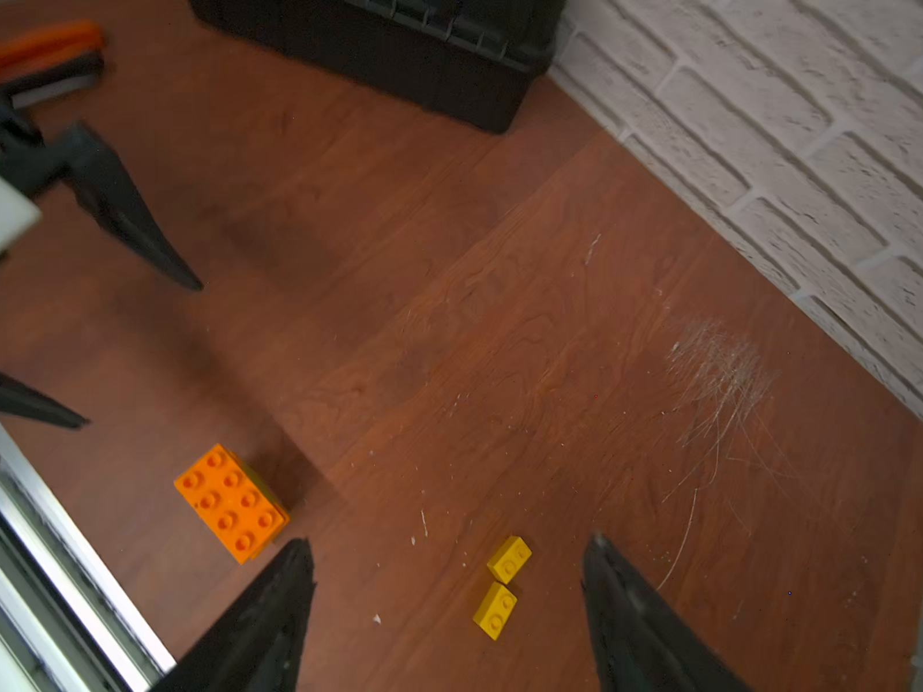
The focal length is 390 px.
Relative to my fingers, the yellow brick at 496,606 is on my right.
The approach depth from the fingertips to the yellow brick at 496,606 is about 12.1 cm.
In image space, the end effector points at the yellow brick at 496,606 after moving down.
